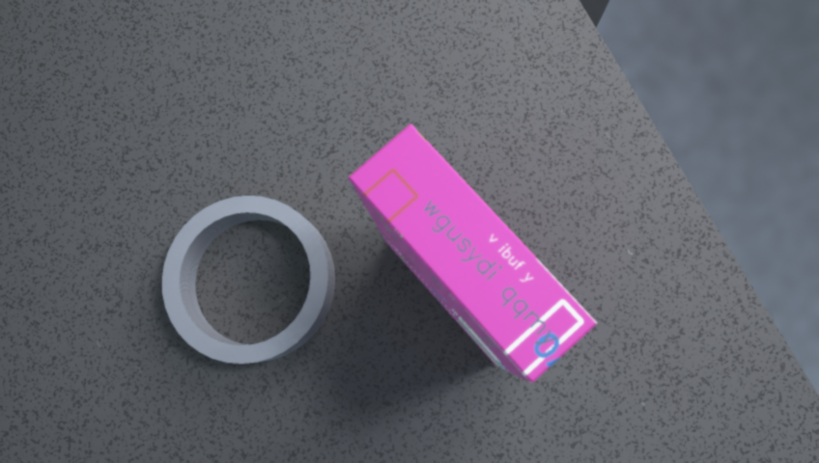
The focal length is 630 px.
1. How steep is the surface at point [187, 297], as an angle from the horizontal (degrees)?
90
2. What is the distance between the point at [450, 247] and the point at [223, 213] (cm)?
19
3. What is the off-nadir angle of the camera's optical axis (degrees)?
10
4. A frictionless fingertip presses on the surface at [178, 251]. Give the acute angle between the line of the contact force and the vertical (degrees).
0
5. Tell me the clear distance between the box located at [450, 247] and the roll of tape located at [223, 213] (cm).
3
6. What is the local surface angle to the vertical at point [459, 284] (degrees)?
90
